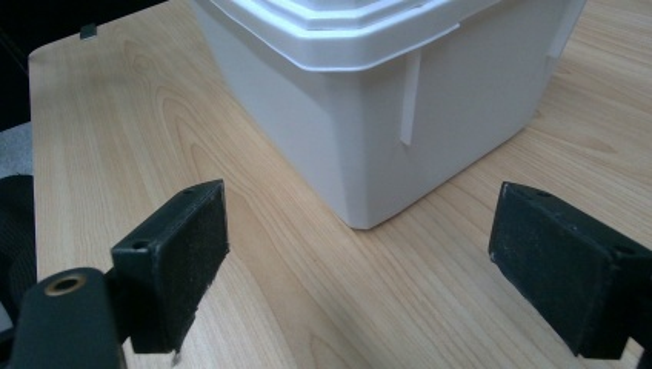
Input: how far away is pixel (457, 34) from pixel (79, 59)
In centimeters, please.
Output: Somewhere around 48.0 centimeters.
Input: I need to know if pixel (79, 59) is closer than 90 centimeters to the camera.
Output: Yep.
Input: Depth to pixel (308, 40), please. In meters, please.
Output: 0.105 meters from the camera.
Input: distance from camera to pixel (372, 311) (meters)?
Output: 0.173 meters from the camera.
